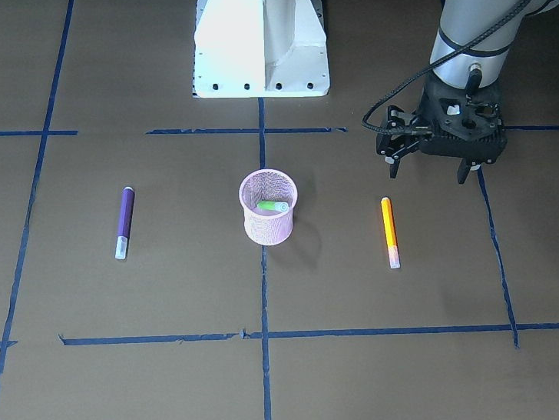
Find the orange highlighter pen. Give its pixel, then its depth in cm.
(390, 228), 91.6 cm
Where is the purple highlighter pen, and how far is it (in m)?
(127, 198), 0.918 m
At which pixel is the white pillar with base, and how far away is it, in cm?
(248, 44), 100.9 cm
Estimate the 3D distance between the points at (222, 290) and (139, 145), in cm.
33.0
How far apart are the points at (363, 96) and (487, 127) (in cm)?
55.1
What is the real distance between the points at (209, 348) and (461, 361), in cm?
39.4
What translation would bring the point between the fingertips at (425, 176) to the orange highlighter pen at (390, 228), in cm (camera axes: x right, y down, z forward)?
-1.5, 5.4, 19.4
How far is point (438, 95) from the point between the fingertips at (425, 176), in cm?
17.5
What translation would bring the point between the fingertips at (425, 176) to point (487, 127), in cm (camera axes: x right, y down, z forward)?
1.8, -1.6, -18.7
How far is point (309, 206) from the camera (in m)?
0.933
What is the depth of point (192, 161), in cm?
96.5
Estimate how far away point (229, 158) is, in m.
0.969
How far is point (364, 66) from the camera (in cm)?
107.7
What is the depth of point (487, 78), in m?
0.543
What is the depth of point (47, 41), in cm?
106.2
